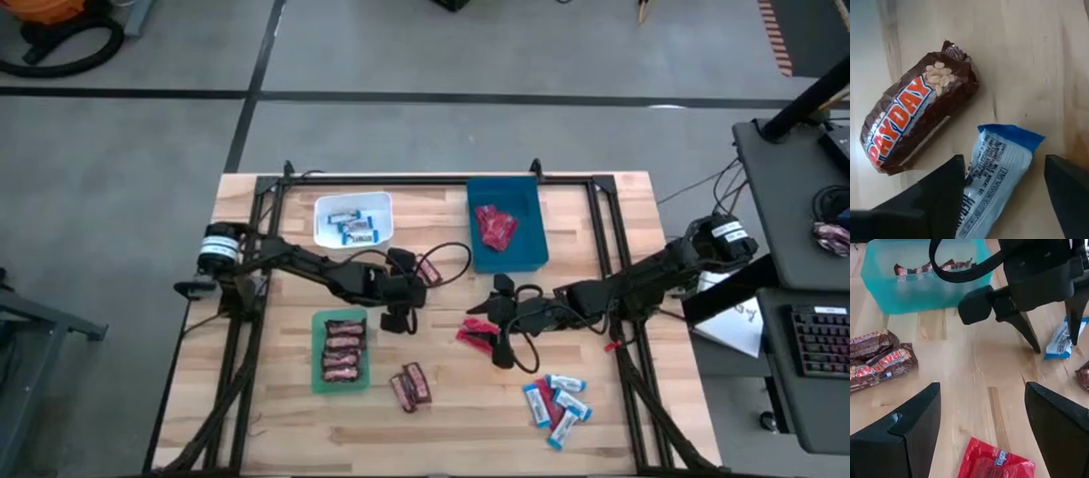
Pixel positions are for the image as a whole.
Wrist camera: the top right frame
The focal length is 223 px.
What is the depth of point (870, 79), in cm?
16.5
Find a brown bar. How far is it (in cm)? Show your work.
Location: (916, 113)
Edges: (868, 159), (966, 53)
Size in pixels = sqrt((966 - 868)^2 + (159 - 53)^2) = 144 px
Real size ≈ 8.0 cm
Distance = focal length * real size / size in pixels = 223 * 8.0 / 144 = 12.4 cm
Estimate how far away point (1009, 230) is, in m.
0.116
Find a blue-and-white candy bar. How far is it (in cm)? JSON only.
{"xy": [994, 179], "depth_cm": 10.0}
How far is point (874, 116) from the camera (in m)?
0.122
